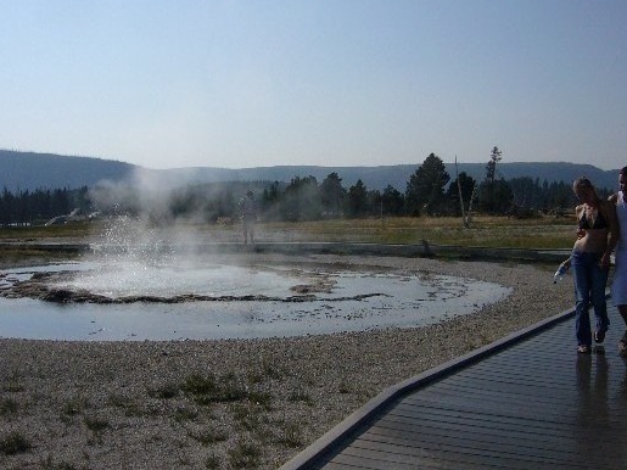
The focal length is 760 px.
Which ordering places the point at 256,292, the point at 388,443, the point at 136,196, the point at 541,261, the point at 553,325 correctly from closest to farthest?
the point at 388,443
the point at 553,325
the point at 256,292
the point at 541,261
the point at 136,196

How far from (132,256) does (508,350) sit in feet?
78.7

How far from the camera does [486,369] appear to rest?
7.00 metres

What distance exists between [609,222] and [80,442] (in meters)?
5.09

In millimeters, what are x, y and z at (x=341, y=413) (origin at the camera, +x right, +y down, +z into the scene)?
(261, 1678, 7219)

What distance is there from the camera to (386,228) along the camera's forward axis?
4295 cm

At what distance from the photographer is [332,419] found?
275 inches

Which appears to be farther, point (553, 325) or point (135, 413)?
point (553, 325)

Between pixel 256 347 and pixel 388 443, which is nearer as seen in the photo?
pixel 388 443

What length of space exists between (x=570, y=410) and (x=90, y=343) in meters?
7.88

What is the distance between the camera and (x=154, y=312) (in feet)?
50.6

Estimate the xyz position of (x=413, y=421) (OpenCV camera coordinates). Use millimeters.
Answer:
(691, 1296, 5337)

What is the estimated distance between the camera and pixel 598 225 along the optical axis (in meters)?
7.19

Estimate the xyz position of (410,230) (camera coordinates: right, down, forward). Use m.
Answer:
(5.21, -0.23, 40.82)

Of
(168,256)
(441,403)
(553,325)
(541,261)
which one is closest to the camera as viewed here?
(441,403)

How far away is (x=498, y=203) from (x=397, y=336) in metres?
58.3

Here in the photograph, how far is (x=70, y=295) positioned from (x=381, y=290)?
7.55 meters

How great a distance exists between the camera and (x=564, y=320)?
9787 mm

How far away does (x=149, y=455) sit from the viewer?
610cm

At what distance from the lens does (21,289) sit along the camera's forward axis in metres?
19.9

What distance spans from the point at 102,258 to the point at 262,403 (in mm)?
23292

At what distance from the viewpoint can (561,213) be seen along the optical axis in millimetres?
56297

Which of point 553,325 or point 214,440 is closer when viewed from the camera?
point 214,440
